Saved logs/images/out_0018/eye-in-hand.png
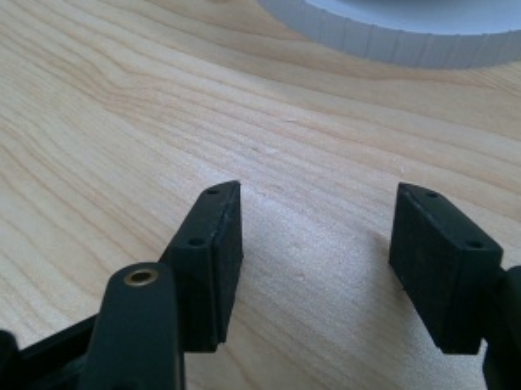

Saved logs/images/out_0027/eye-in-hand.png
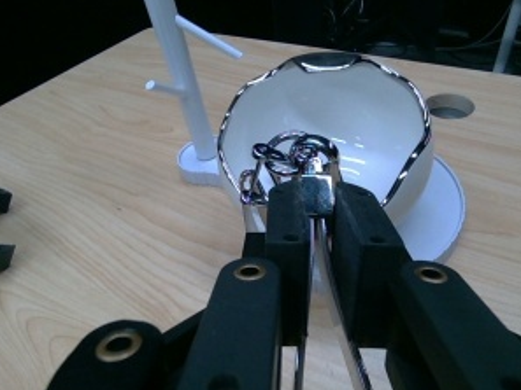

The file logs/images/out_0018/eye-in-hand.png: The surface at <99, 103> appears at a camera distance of 14.3 cm.
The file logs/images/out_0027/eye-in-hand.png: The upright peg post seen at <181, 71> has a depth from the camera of 30.3 cm.
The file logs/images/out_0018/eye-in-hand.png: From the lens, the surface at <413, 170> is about 12.1 cm away.
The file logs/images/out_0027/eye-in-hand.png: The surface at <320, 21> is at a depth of 157.5 cm.
